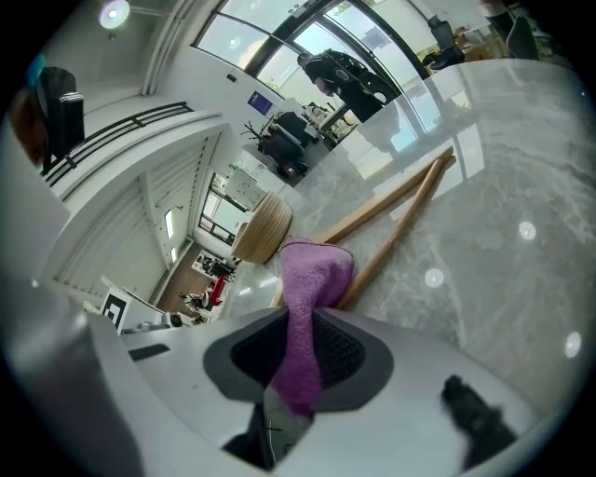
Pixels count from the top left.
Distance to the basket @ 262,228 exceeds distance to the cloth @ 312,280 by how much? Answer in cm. roughly 21.8 cm
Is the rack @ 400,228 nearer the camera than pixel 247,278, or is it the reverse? the rack @ 400,228
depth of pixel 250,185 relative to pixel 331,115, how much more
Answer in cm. roughly 143.5 cm
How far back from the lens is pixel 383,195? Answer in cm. roughly 14.8 cm
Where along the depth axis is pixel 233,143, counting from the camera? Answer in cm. roughly 266.9 cm
